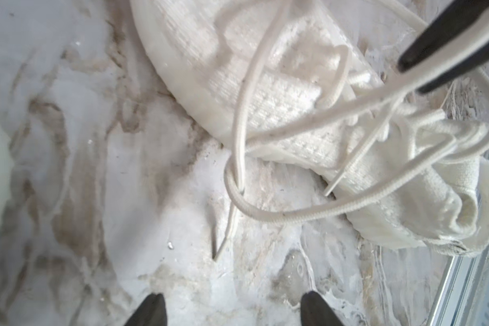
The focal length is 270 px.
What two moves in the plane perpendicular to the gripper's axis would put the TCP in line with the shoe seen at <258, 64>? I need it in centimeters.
right by 1.0; up by 6.9
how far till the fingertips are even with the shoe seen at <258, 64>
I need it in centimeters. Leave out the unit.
4.8
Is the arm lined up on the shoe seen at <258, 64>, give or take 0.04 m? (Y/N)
N.
